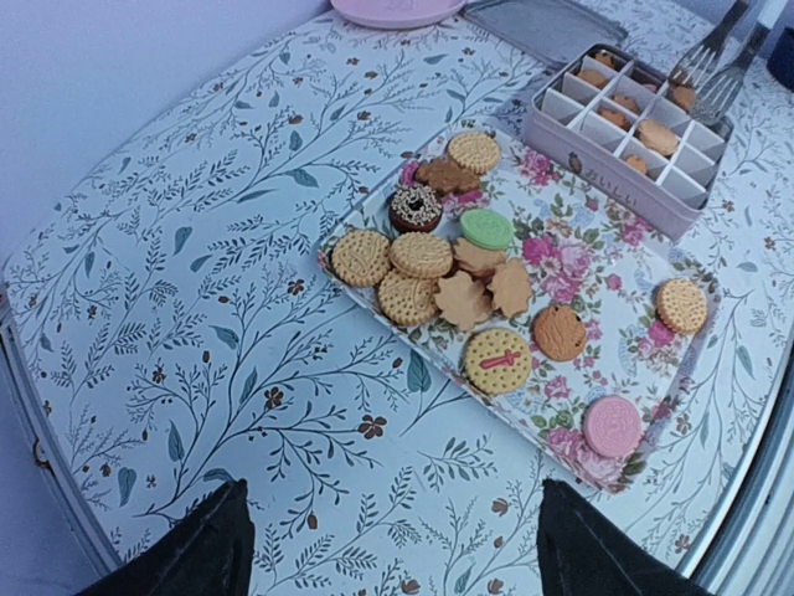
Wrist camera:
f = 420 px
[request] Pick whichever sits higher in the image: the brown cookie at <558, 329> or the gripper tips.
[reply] The brown cookie at <558, 329>.
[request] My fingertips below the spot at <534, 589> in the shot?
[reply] No.
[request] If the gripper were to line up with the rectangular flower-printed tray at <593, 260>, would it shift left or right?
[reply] Right.
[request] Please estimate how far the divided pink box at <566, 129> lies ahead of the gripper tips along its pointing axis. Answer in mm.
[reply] 285 millimetres.
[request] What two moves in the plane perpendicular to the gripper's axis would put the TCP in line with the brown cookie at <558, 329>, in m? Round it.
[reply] 0.12 metres right, 0.06 metres down.
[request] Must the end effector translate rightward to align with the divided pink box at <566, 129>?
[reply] Yes.
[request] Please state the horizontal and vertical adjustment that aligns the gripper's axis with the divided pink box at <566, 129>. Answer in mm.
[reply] 144 millimetres right, 74 millimetres up.
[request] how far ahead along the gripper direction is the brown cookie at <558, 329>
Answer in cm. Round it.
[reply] 19 centimetres.
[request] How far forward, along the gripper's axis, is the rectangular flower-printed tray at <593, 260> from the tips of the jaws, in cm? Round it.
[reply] 24 centimetres.
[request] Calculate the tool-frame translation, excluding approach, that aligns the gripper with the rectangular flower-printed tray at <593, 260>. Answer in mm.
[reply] 164 millimetres right, 27 millimetres down.
